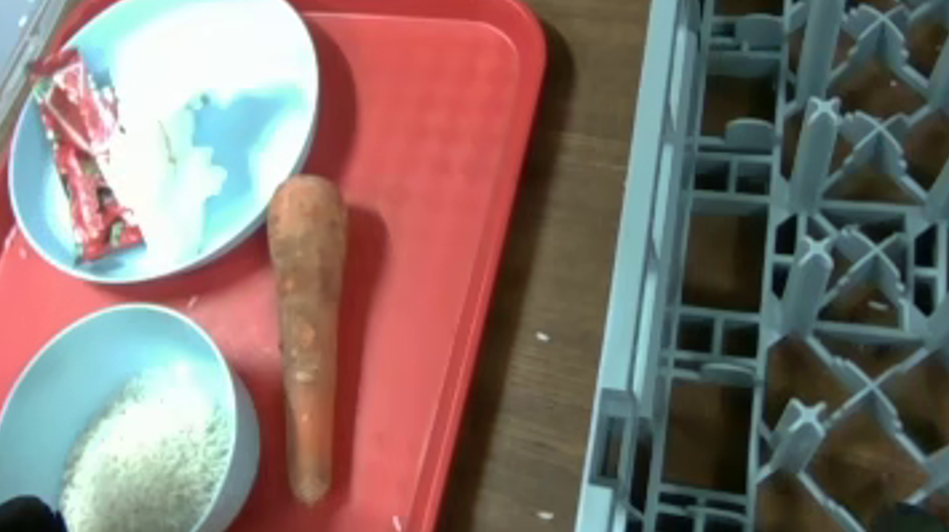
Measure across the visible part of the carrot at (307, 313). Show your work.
Physical size ~ 14.3 cm
Endpoints: (307, 177), (307, 503)
Size in the image = 503 - 177 = 326 px
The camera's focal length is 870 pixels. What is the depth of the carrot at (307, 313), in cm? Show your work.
Distance from the camera = focal length * physical size / size in the image = 870 * 14.3 / 326 = 38.2 cm
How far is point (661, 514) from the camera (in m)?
0.330
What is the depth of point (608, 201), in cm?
39.8
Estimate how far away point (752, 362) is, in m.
0.336
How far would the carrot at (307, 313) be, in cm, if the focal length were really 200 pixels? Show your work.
Distance from the camera = focal length * physical size / size in the image = 200 * 14.3 / 326 = 8.8 cm
